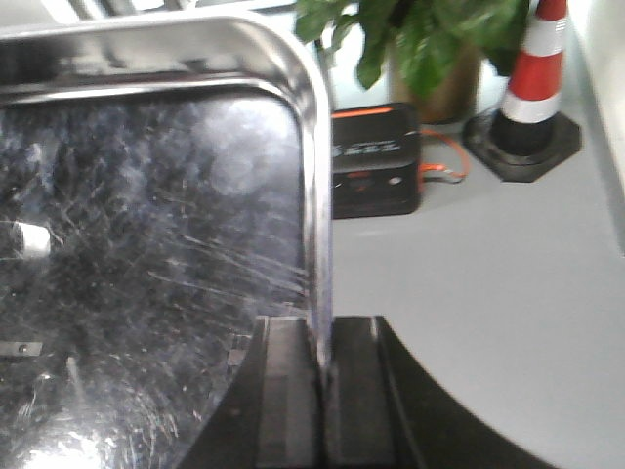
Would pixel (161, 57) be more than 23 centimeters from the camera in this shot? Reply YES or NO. NO
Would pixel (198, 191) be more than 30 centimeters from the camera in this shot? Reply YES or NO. NO
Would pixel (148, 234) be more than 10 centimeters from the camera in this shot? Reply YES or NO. YES
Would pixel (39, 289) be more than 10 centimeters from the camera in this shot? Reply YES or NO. YES
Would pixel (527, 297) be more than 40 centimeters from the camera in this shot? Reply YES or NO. YES
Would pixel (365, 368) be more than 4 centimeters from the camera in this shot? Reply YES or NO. YES
